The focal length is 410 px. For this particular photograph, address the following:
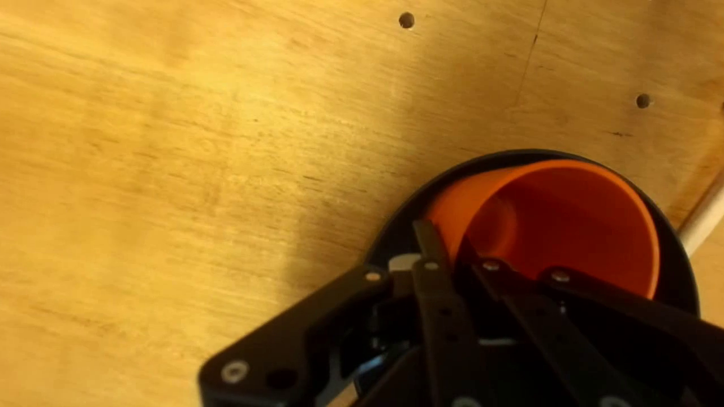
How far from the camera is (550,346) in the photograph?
0.280 ft

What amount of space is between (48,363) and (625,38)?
1.328 ft

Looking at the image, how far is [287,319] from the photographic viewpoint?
0.10 metres

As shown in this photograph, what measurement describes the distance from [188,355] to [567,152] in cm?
26.6

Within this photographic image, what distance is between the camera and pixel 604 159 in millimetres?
265

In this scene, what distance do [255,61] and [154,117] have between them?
6.8 centimetres

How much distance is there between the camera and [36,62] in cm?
23.9

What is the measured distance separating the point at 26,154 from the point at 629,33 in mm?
372

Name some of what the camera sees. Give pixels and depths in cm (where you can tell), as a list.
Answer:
- dark bowl (684, 276)
- cup (571, 217): 20.5 cm

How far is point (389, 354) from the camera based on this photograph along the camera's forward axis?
0.12 metres

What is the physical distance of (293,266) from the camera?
0.25 metres

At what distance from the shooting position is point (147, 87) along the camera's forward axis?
243 millimetres

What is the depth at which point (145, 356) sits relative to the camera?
0.25m

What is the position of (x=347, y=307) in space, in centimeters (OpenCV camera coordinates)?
(-0.4, 2.6, 10.6)

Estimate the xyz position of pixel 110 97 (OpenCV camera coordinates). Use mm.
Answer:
(-148, -63, 242)

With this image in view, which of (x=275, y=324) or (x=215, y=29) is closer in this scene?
(x=275, y=324)

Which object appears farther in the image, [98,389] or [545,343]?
[98,389]
